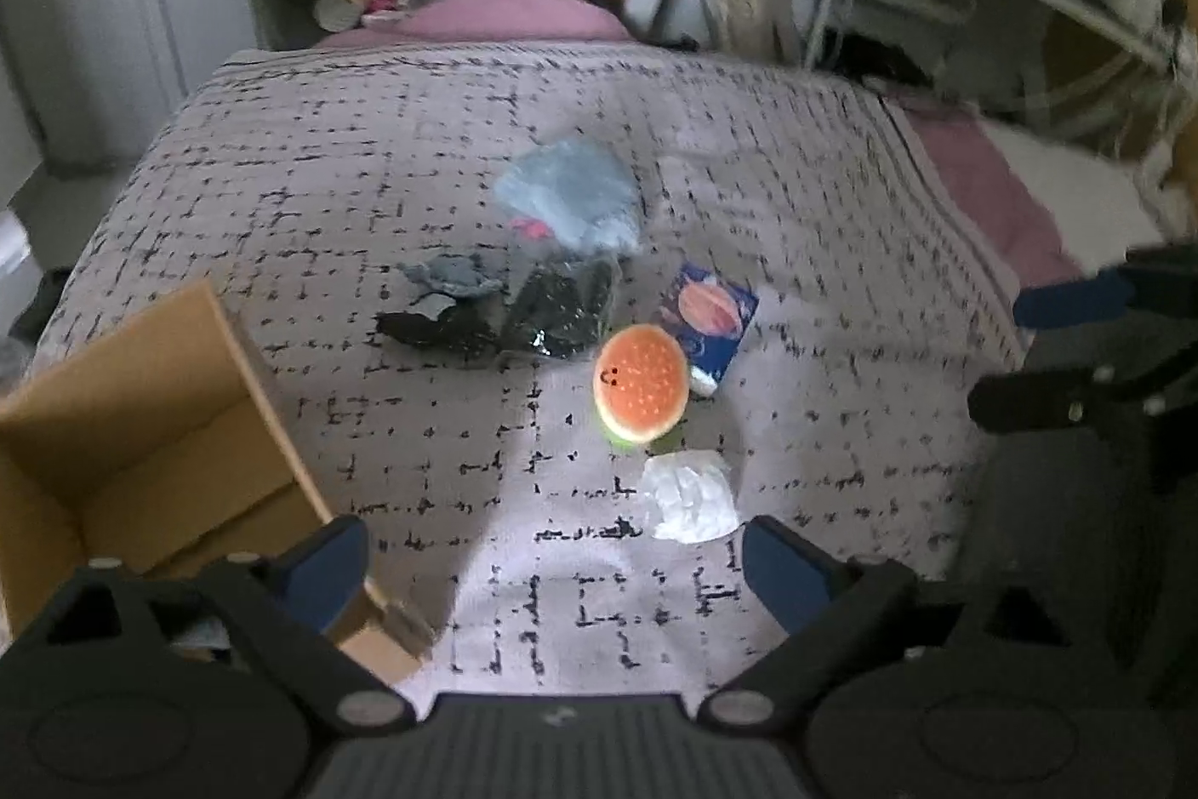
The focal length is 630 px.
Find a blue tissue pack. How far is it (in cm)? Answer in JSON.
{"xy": [709, 313], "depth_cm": 35.6}
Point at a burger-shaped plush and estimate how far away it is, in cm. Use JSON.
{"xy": [642, 367], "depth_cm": 31.4}
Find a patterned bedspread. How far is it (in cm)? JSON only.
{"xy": [302, 174], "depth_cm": 46.9}
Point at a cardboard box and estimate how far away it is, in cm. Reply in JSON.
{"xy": [151, 451], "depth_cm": 30.9}
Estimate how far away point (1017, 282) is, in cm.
43.8
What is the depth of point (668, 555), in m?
0.302
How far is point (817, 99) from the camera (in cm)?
58.4
